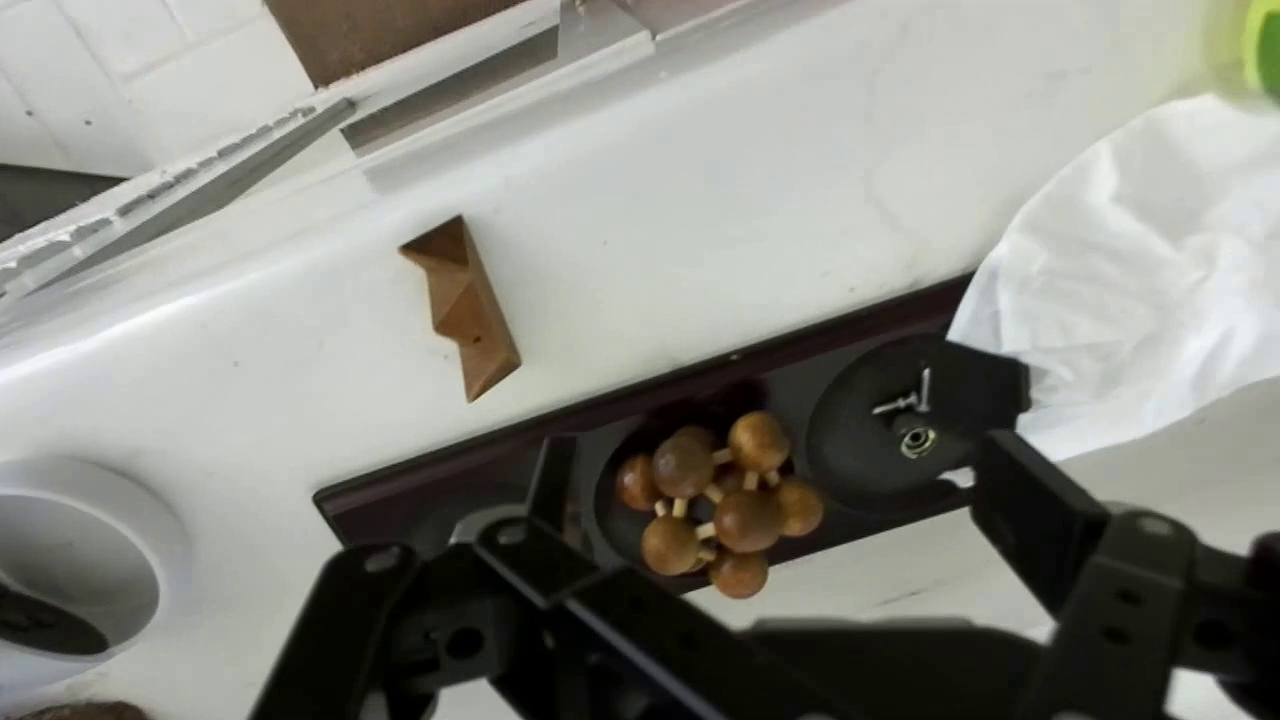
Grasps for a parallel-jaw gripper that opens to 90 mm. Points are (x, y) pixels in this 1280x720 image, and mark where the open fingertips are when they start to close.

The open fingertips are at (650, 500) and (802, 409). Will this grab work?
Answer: Yes

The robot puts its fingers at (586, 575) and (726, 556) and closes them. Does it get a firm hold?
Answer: No

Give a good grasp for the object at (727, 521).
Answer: [[624, 464], [839, 469]]

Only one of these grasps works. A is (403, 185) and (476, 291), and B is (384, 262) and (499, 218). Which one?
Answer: B

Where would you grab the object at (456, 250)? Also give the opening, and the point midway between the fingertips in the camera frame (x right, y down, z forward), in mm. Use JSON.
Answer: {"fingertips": [[412, 320], [522, 287]], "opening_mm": 43, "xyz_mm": [-65, -22, 272]}

